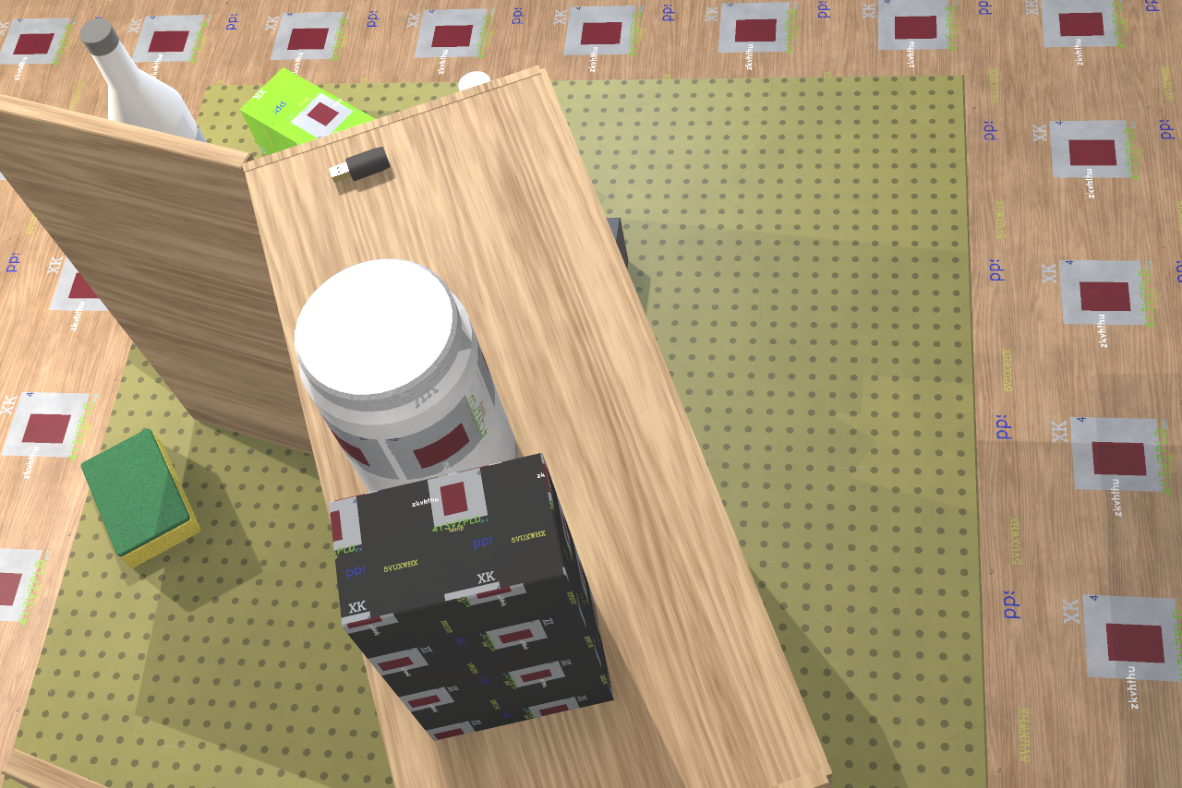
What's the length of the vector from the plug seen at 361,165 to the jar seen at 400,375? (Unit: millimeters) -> Somewhere around 292 millimeters.
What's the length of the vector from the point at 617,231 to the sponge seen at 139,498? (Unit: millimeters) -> Somewhere around 523 millimeters.
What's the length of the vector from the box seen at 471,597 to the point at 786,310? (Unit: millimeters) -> Somewhere around 871 millimeters.
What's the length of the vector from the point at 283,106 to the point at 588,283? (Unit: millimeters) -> Somewhere around 778 millimeters.
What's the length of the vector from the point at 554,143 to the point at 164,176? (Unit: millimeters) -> Somewhere around 284 millimeters.
